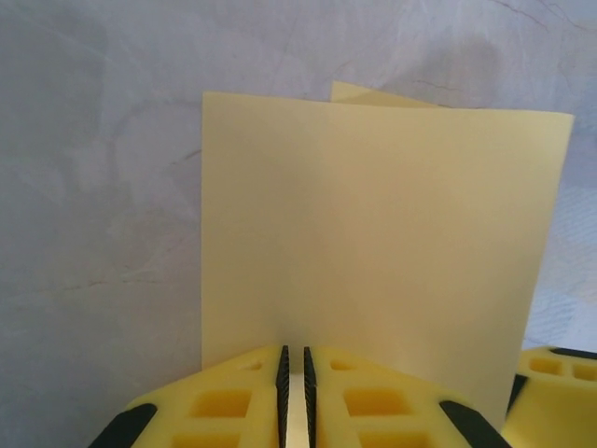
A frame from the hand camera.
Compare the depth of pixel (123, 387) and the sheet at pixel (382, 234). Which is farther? sheet at pixel (382, 234)
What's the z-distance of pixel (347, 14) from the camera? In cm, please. 7.8
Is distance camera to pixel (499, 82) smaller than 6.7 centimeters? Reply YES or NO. NO
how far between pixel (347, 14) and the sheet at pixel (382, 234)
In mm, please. 56
